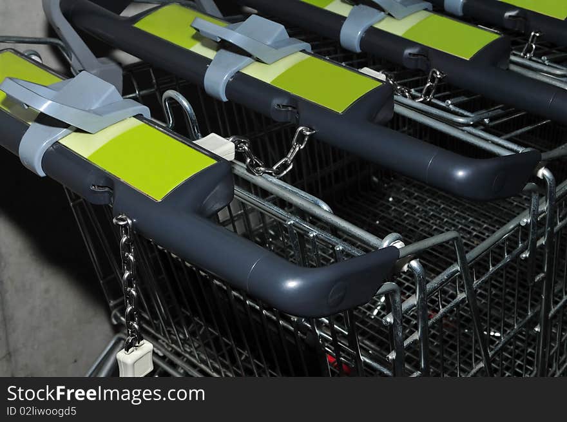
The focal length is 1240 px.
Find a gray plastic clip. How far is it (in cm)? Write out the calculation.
Pixel: (248, 40)
Edges: (207, 69), (287, 33)
Apparent size = √((287 − 207)² + (69 − 33)²) = 88 px
Physical size ≈ 9.3 cm
Depth = focal length × physical size ÷ apparent size = 1240 × 9.3 ÷ 88 = 131.0 cm
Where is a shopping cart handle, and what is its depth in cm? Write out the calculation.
Pixel: (252, 258)
Edges: (113, 205), (370, 298)
Apparent size = √((370 − 113)² + (298 − 205)²) = 273 px
Physical size ≈ 23.4 cm
Depth = focal length × physical size ÷ apparent size = 1240 × 23.4 ÷ 273 = 106.3 cm
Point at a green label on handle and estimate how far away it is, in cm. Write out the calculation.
Pixel: (276, 74)
Edges: (142, 18), (363, 95)
Apparent size = √((363 − 142)² + (95 − 18)²) = 234 px
Physical size ≈ 24.5 cm
Depth = focal length × physical size ÷ apparent size = 1240 × 24.5 ÷ 234 = 129.8 cm
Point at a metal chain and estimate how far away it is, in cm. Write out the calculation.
Pixel: (129, 282)
Edges: (122, 214), (131, 349)
Apparent size = √((131 − 122)² + (349 − 214)²) = 135 px
Physical size ≈ 12.4 cm
Depth = focal length × physical size ÷ apparent size = 1240 × 12.4 ÷ 135 = 113.9 cm
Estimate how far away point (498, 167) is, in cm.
113.6
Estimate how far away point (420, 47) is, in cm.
138.7
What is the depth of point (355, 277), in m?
1.042
